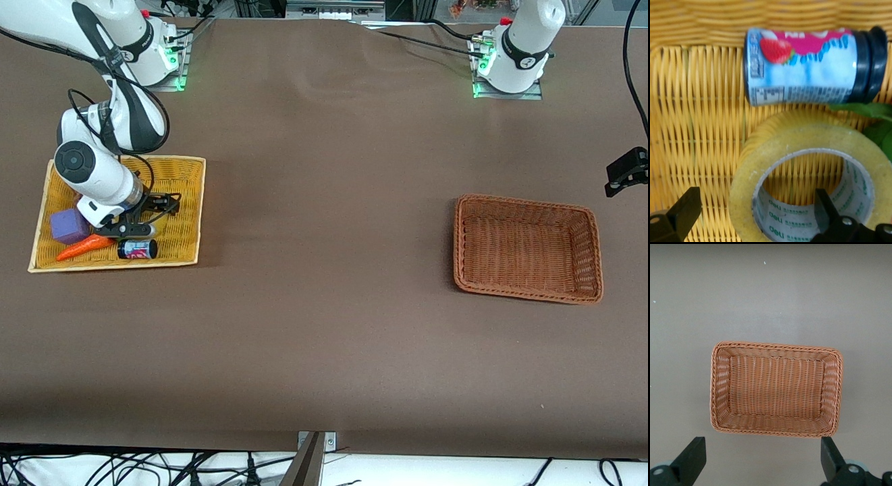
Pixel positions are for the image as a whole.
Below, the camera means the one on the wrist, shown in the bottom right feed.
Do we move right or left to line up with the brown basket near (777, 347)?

right

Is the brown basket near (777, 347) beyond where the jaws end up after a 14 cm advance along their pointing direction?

yes

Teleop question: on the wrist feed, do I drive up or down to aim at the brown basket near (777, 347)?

up

